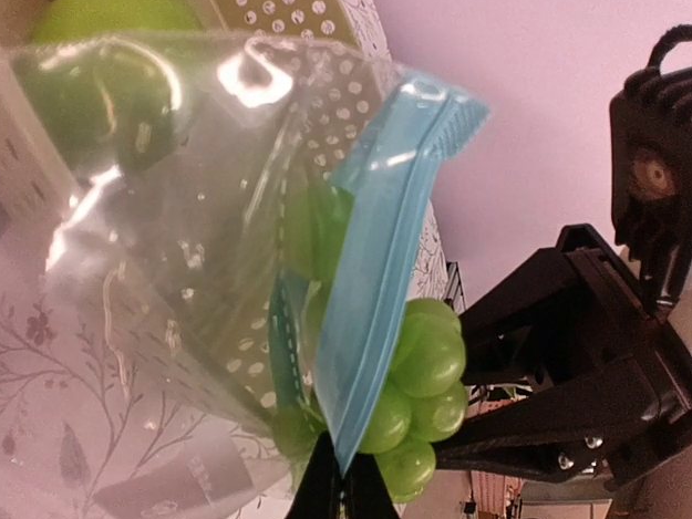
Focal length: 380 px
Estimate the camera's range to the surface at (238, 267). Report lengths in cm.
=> The surface at (238, 267) is at a depth of 21.1 cm.
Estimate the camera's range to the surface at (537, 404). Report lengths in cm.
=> The surface at (537, 404) is at a depth of 9.5 cm.
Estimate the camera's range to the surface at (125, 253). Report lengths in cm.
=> The surface at (125, 253) is at a depth of 15.5 cm.
